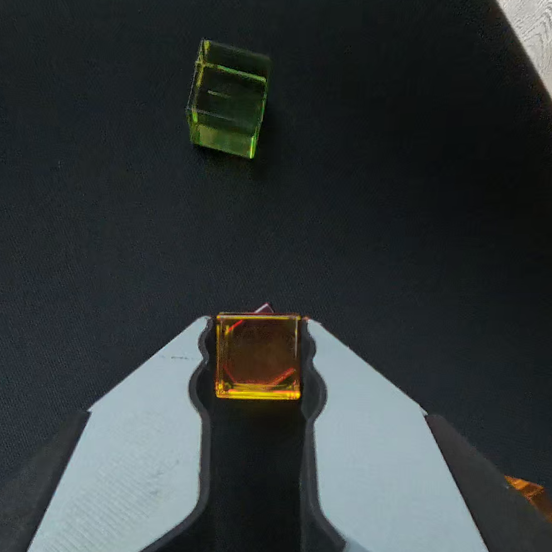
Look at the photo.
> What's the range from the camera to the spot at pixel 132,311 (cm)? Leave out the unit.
17.0
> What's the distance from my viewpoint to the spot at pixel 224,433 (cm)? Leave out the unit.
16.2
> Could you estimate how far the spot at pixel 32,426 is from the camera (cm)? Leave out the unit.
15.8
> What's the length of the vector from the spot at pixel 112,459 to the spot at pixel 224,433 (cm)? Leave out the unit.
9.1
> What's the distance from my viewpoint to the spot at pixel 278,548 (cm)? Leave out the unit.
15.3
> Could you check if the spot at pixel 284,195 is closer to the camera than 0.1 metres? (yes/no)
no
